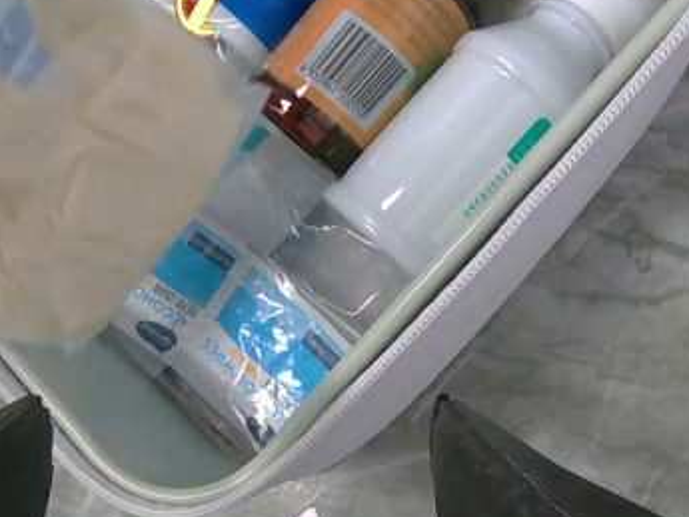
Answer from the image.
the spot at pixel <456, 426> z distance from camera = 12.9 centimetres
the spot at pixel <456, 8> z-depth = 23.5 centimetres
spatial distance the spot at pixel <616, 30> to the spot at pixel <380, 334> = 11.0 centimetres
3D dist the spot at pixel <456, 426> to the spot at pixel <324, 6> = 15.0 centimetres
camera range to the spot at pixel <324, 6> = 23.8 centimetres
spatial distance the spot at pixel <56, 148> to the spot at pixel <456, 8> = 12.8 centimetres
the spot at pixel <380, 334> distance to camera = 18.7 centimetres
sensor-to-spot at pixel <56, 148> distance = 15.9 centimetres
